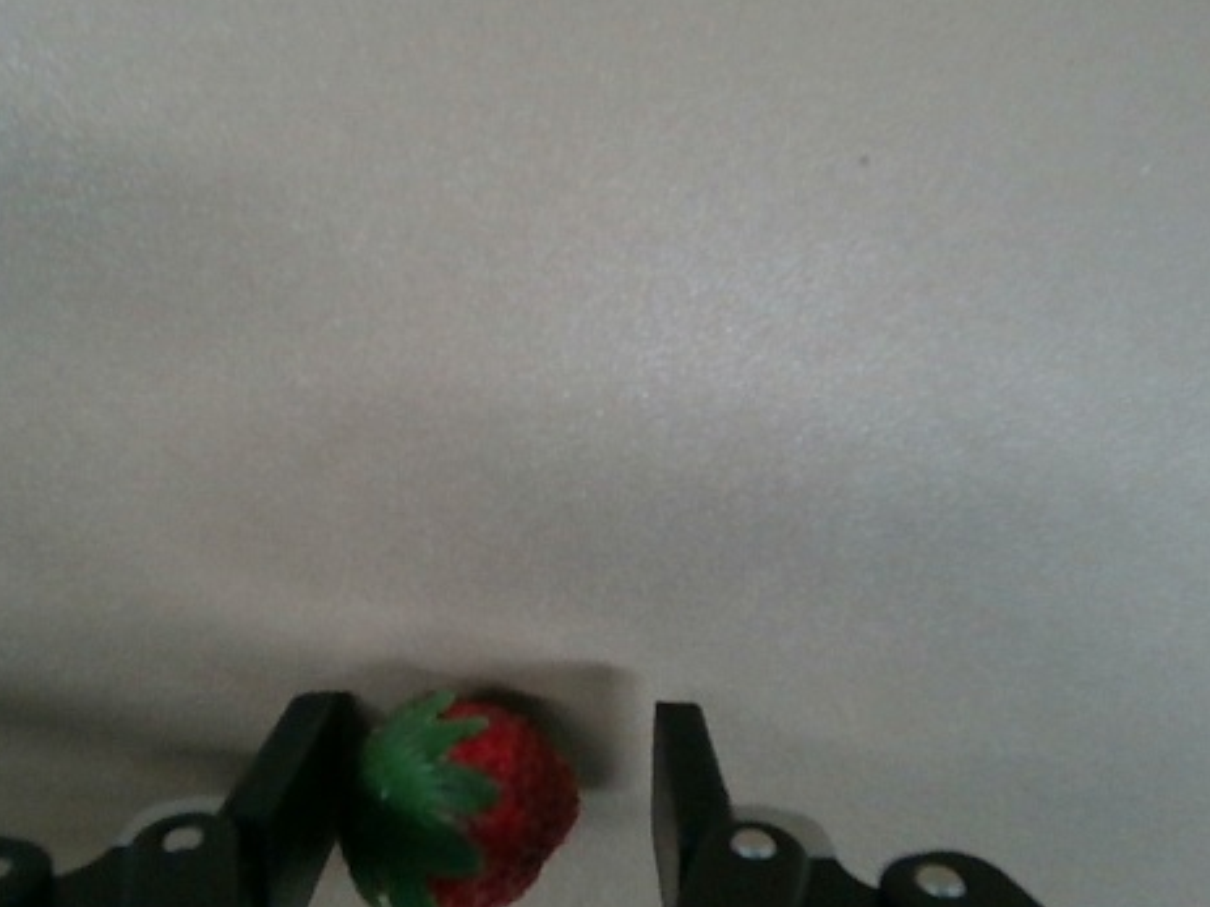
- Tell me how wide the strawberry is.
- 3.3 cm.
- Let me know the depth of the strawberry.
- 13.6 cm.
